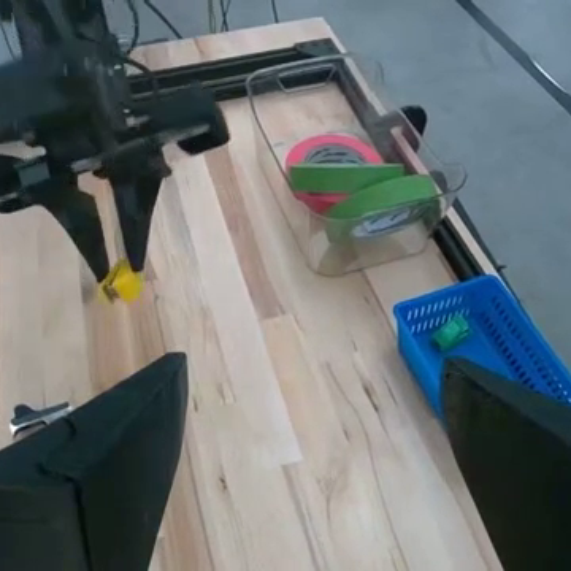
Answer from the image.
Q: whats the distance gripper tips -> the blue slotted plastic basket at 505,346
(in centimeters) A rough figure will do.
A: 45 cm away.
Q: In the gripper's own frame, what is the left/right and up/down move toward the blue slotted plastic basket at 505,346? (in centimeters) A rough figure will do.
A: You'd move 22 cm right and 17 cm down.
